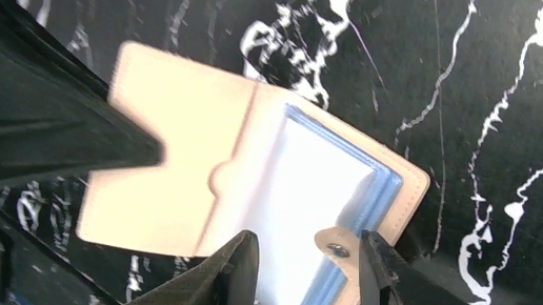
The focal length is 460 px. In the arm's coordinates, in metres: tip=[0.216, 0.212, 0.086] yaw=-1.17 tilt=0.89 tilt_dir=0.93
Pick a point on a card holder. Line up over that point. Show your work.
Card holder: pixel (167, 162)
Where the gripper would land: (388, 207)
Error right in the image ≈ -0.089 m
Error up in the image ≈ 0.021 m
Image right, in the arm's axes = (cos(yaw), sin(yaw)) = (cos(-1.17), sin(-1.17)) = (0.390, -0.921)
Image up, in the arm's axes = (-sin(yaw), cos(yaw)) = (0.921, 0.390)
Move = error right * image right + error up * image up = -0.089 * (0.390, -0.921) + 0.021 * (0.921, 0.390) = (-0.015, 0.090) m
Goal = tip + move = (0.216, 0.212) + (-0.015, 0.090) = (0.201, 0.302) m
Distance to move = sqrt((-0.015)^2 + 0.090^2) = 0.091 m
Lined up before moving (within 0.02 m)? 0.091 >= 0.02, so no
